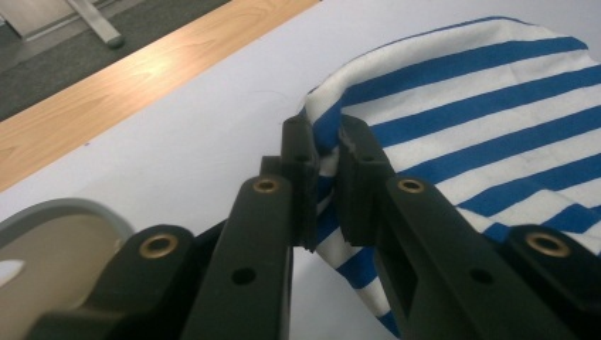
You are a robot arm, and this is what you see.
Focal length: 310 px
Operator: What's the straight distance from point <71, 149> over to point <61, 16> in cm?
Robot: 147.5
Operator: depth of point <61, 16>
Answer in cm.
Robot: 132.8
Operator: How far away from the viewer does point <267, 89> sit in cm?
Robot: 30.2
